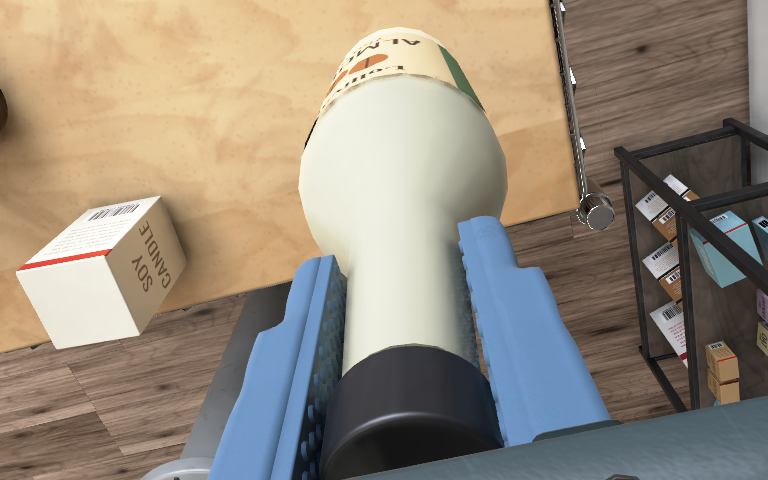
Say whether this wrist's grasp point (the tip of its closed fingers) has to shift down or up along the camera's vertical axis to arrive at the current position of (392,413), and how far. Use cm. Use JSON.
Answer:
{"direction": "down", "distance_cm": 1.8}

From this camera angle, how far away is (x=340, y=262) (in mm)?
186

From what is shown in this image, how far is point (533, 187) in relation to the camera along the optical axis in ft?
1.459

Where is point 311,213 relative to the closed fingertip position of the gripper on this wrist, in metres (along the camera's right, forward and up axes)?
(-0.028, 0.037, 0.016)

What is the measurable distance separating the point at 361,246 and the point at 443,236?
2.0 cm

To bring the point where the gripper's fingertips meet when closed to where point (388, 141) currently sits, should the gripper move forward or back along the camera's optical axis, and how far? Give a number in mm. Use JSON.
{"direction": "forward", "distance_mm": 21}

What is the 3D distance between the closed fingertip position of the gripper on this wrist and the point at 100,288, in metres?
0.285

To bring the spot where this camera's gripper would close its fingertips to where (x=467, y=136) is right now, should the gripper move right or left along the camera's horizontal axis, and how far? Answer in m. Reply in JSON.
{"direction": "right", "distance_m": 0.020}

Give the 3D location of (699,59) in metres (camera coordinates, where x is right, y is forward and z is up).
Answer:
(0.673, 1.270, 0.385)

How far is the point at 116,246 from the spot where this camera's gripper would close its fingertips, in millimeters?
284

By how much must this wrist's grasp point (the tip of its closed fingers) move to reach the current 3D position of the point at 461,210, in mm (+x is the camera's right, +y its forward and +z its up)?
(17, 17, 16)

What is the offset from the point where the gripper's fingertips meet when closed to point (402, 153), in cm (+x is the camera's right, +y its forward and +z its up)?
(0.0, 1.8, 3.3)

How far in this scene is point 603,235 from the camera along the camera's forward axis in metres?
1.454

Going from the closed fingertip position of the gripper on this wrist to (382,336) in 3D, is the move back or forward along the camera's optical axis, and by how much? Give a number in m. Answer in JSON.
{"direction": "back", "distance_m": 0.043}

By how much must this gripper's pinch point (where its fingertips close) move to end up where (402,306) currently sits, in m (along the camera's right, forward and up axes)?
(-0.002, -0.036, -0.005)

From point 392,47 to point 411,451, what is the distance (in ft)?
0.672

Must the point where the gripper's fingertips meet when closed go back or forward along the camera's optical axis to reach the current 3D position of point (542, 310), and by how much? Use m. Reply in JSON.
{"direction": "back", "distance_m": 0.048}

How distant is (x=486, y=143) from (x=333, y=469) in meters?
0.124

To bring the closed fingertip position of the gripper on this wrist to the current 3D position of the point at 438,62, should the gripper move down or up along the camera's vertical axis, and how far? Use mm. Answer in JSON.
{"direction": "up", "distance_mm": 80}

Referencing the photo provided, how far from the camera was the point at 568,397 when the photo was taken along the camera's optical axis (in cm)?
8.4
